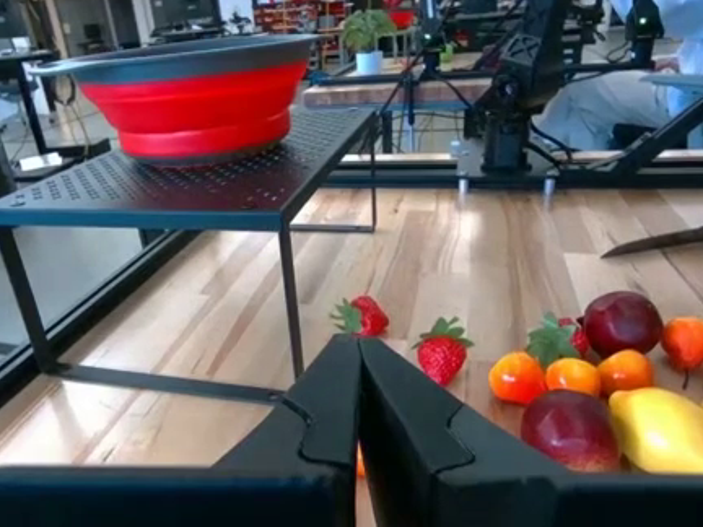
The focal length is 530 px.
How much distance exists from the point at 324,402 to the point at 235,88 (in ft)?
1.084

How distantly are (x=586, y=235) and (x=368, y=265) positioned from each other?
0.812ft

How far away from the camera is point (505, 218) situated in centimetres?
66.5

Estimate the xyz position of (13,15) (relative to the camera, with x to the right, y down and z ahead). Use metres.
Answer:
(-2.165, -1.594, 3.222)

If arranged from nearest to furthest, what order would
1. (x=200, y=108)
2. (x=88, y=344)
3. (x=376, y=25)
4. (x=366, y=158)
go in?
(x=200, y=108) → (x=88, y=344) → (x=366, y=158) → (x=376, y=25)

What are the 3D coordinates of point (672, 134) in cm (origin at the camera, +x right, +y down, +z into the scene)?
(40.9, -16.5, 70.9)

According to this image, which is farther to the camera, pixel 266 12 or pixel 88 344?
pixel 266 12

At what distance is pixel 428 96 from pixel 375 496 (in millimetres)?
1726

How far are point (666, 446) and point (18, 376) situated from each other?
0.431 m

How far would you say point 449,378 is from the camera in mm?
369

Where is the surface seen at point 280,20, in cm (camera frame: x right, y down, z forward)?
(-53.7, -181.7, 394.1)

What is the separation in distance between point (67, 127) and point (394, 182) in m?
4.129

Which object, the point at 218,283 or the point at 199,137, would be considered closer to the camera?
the point at 199,137

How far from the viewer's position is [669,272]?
0.516m

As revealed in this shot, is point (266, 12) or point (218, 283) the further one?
point (266, 12)

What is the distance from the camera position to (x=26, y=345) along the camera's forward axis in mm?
405

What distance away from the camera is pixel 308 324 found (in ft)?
1.499

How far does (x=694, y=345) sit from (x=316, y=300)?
0.293m

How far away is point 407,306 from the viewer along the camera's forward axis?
476 mm

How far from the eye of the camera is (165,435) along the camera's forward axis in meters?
0.336

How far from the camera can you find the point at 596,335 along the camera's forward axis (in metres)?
0.385

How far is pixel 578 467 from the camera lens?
0.273 m

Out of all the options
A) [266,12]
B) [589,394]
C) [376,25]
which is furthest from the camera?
[266,12]
